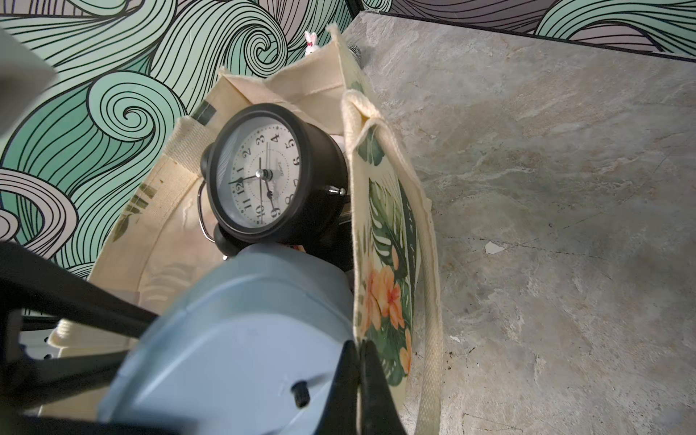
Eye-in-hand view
I can touch the canvas bag at pixel [384, 233] with my fingertips by moving 0.015 meters right, 0.023 meters up and 0.048 meters forward.
